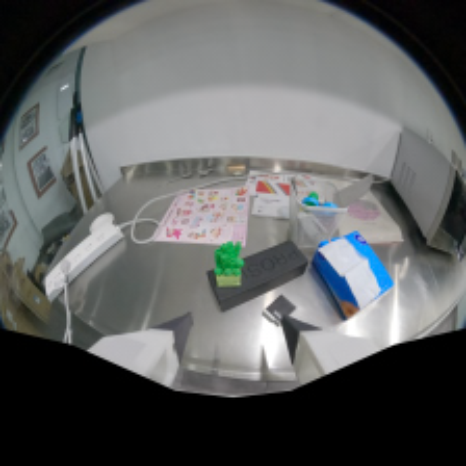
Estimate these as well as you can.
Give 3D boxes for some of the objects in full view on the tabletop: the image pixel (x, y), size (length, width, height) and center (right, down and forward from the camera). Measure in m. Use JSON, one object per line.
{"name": "blue and white package", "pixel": [358, 279], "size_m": [0.131, 0.107, 0.060], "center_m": [0.204, 0.069, 0.253]}

